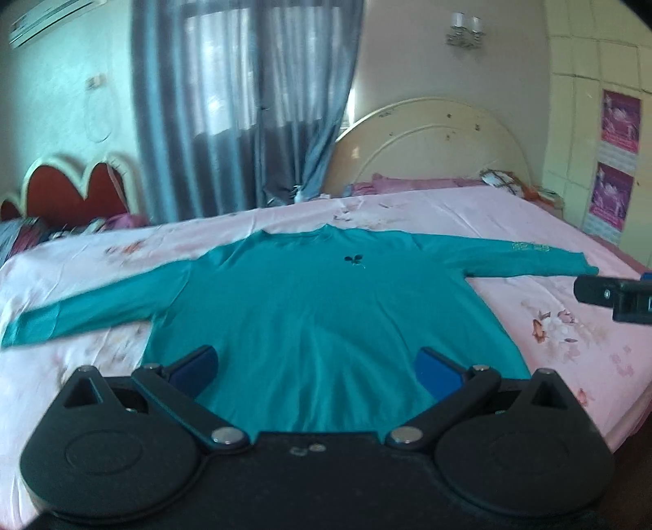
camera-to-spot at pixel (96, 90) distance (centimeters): 120
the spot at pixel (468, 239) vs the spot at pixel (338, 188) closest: spot at pixel (468, 239)
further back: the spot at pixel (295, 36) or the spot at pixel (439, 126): spot at pixel (439, 126)
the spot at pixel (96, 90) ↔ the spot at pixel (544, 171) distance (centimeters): 345
